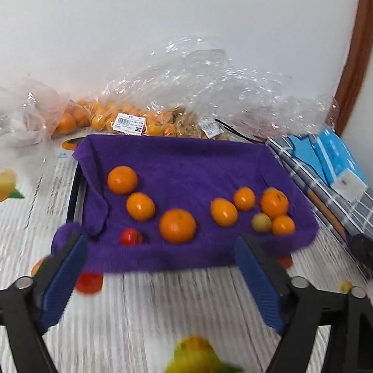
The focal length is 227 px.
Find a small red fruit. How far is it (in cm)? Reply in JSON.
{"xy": [130, 237], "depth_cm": 23.4}
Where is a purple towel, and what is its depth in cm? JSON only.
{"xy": [194, 156], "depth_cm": 39.0}
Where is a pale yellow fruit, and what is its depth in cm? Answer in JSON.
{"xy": [262, 223], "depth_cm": 27.5}
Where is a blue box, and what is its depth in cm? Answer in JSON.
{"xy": [336, 159], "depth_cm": 34.9}
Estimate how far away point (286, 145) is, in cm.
38.9
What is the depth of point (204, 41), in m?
0.431
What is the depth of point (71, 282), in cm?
8.5
